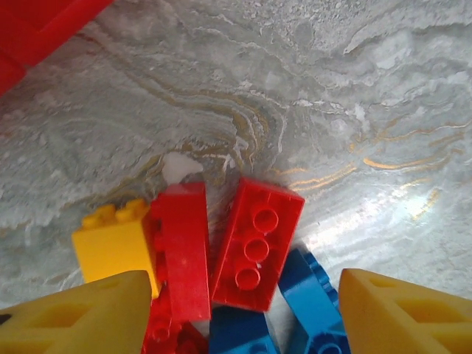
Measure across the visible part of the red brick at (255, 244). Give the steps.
Physical size ≈ 6.4 cm
Edges: (235, 306), (274, 186)
Size in pixels = sqrt((274 - 235)^2 + (306 - 186)^2) = 126 px
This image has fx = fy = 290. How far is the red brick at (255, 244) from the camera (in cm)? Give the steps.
Distance from the camera = focal length * physical size / size in pixels = 290 * 6.4 / 126 = 14.7 cm
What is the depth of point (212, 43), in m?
0.149
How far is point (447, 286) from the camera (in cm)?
18.5
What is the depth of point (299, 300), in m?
0.143
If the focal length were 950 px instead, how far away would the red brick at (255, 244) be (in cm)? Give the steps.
Distance from the camera = focal length * physical size / size in pixels = 950 * 6.4 / 126 = 48.3 cm
